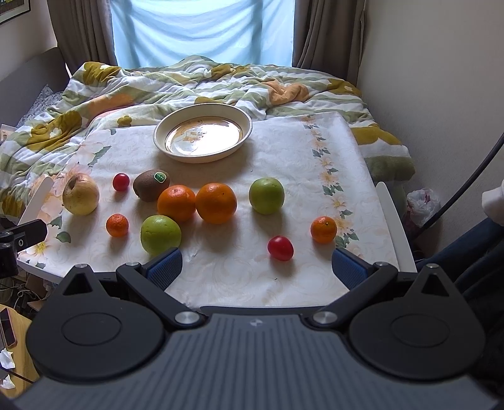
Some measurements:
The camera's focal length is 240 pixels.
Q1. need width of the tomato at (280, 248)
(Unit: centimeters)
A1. Approximately 2.9 centimeters.

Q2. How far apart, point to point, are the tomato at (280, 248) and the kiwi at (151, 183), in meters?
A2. Approximately 0.211 meters.

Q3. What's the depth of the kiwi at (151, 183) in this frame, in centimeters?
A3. Approximately 33.0 centimeters.

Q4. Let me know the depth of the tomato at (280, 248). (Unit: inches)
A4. Approximately 11.1 inches.

